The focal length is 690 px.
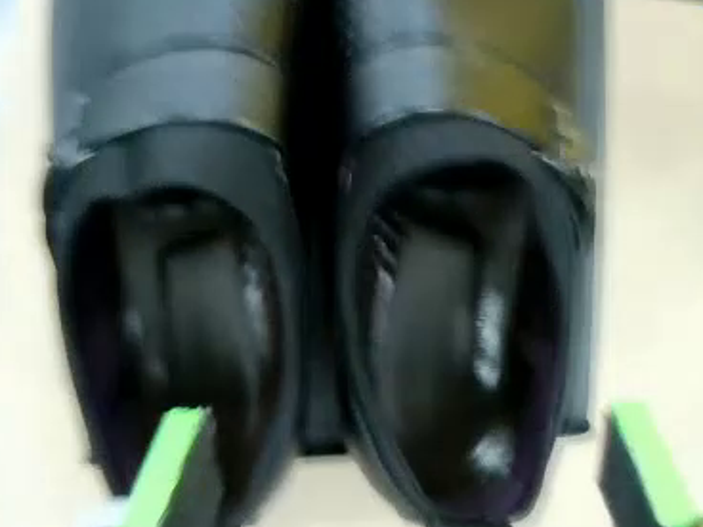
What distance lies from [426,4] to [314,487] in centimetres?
23.9

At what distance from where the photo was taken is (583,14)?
23.5 centimetres

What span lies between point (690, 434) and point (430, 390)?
0.219 meters

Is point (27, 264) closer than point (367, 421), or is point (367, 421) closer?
point (367, 421)

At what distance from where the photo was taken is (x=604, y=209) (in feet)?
1.126

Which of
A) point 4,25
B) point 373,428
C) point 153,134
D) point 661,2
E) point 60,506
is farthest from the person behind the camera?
point 4,25

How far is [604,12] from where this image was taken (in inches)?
9.43

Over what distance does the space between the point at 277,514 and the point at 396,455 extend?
16.5 cm

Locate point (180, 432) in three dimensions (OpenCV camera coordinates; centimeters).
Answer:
(-3.4, 3.3, 13.1)

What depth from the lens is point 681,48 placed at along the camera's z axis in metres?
0.352

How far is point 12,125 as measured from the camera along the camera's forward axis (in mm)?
332

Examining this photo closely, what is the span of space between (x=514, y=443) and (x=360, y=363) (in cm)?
5.8

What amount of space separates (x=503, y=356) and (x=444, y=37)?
3.66 inches

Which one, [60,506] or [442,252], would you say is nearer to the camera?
[442,252]

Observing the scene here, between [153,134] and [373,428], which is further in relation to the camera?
[373,428]

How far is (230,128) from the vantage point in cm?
16.4

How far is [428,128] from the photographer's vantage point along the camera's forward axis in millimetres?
160

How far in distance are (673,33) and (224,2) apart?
0.287 m

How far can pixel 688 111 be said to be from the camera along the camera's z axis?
34.9 cm

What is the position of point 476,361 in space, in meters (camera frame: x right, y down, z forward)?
(0.037, 0.029, 0.201)

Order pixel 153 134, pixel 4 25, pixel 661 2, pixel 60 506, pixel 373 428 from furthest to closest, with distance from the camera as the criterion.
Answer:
1. pixel 4 25
2. pixel 661 2
3. pixel 60 506
4. pixel 373 428
5. pixel 153 134

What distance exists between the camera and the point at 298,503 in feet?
1.071

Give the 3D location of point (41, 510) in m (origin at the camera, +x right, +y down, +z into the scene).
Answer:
(-0.162, 0.128, 0.321)
